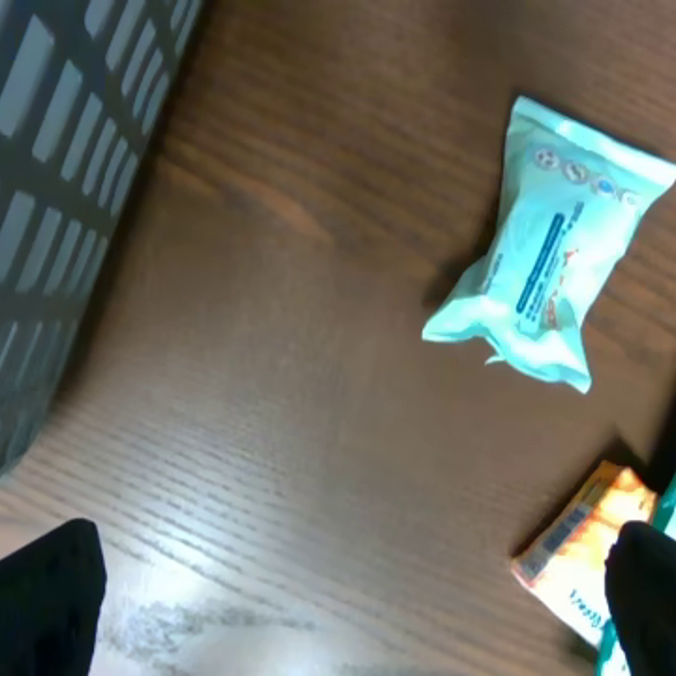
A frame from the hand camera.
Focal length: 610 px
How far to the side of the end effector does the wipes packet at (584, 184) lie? Right by 109 mm
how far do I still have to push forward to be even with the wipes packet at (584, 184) 216 mm
